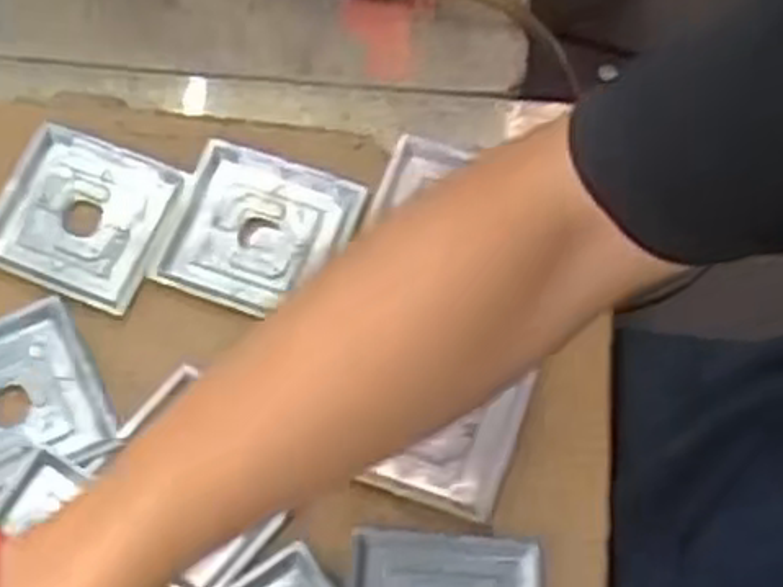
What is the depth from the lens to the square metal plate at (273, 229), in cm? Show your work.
Opposite edges: (188, 183), (348, 241)
Actual span across the view ≈ 9.0 cm
Span in pixels = √((348 − 188)² + (241 − 183)²) = 170 px
Focal length ≈ 1100 px
Distance from the camera = focal length × actual span / span in pixels = 1100 × 9.0 / 170 = 58.2 cm
